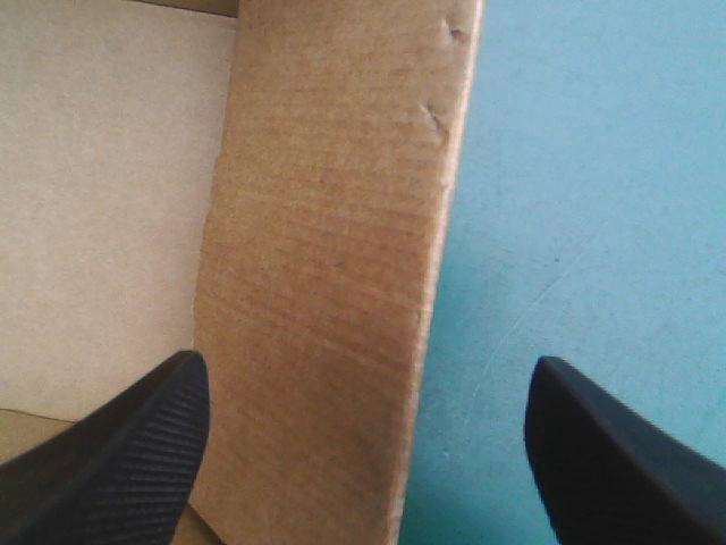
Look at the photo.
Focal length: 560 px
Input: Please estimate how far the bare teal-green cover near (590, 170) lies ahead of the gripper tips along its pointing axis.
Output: 5.0 in.
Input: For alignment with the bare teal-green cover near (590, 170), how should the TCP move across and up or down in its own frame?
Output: Right: 3.6 in, then up: 0.8 in.
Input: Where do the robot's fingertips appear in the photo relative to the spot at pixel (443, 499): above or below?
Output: Above.
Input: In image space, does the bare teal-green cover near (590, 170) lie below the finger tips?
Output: No.
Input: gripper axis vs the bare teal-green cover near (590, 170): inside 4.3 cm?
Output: No.
